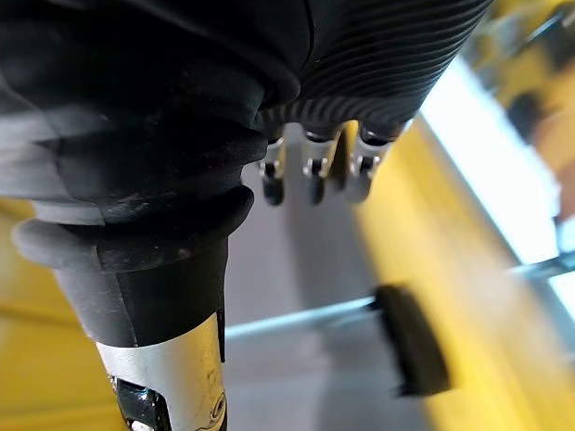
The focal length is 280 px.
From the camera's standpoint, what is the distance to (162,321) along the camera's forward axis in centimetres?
7.4

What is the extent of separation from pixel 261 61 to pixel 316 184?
12.8cm

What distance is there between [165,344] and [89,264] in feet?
0.114

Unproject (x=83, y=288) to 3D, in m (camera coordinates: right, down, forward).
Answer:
(-0.049, 0.018, 0.065)

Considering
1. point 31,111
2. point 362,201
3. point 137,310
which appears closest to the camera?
point 31,111

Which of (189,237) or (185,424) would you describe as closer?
(189,237)

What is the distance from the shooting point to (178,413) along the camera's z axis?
0.089 m

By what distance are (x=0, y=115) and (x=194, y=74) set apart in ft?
0.104

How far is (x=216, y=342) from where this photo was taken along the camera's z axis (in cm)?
9.4

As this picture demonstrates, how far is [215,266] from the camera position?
0.078 metres

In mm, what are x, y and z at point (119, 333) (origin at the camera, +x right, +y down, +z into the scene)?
(-46, 32, 73)

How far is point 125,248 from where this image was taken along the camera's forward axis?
0.188 ft

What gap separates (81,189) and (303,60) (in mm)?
52

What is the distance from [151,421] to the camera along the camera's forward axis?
87 mm

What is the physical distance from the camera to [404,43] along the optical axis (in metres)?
0.064

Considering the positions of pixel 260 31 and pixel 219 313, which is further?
pixel 219 313

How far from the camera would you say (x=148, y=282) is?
2.61 inches

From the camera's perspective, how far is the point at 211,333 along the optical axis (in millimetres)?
89

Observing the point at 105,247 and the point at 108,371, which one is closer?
the point at 105,247

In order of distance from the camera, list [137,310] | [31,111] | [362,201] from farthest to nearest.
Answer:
[362,201] > [137,310] > [31,111]

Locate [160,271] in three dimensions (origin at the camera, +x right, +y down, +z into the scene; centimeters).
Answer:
(-3.0, 1.3, 6.5)
